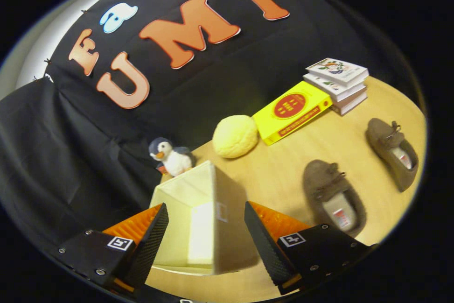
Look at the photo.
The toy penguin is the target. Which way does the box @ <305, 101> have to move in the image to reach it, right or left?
left

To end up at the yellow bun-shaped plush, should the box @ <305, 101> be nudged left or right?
left

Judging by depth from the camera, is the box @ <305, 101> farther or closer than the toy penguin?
closer

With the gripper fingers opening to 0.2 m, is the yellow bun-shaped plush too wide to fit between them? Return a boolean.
false

